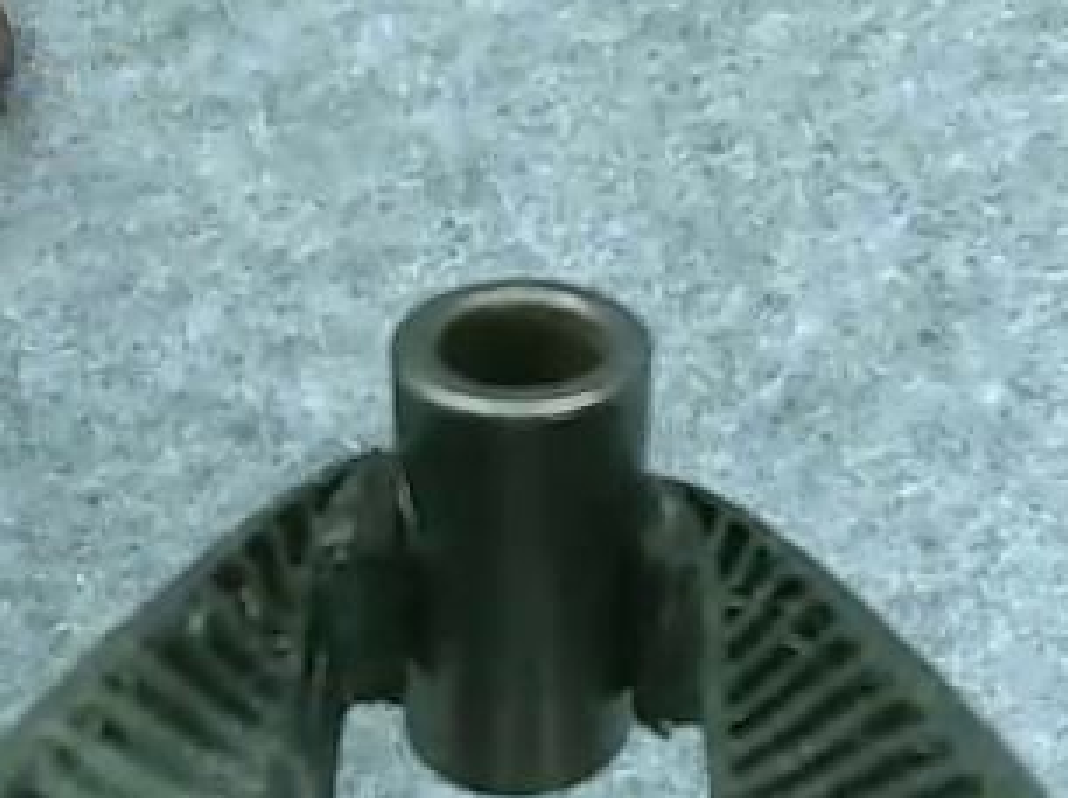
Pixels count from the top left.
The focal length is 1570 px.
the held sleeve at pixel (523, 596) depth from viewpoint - 10.9 cm.
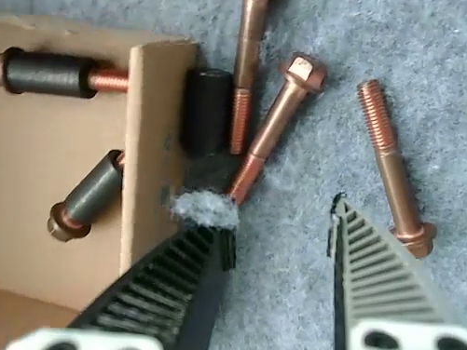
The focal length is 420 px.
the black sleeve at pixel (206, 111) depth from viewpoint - 17.1 cm.
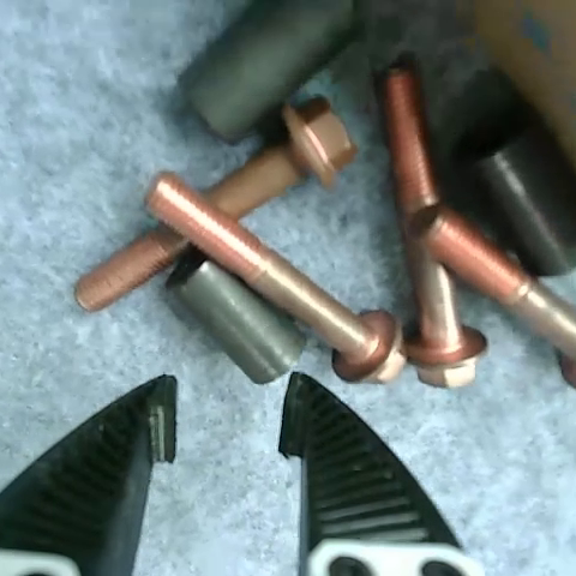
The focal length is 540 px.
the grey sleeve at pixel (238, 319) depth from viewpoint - 12.3 cm.
